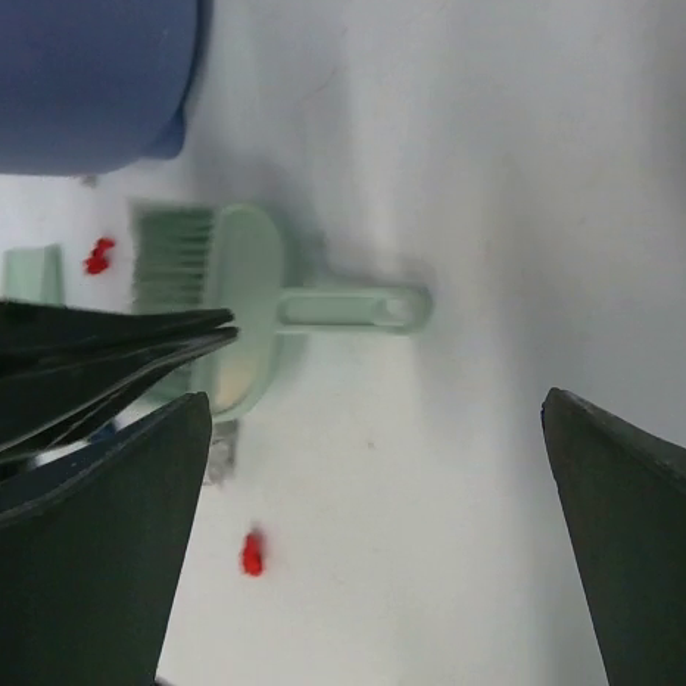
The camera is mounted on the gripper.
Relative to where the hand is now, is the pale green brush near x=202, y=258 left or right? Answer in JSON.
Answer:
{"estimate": "left"}
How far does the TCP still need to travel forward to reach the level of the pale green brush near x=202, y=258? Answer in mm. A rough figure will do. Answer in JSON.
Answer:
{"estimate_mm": 146}
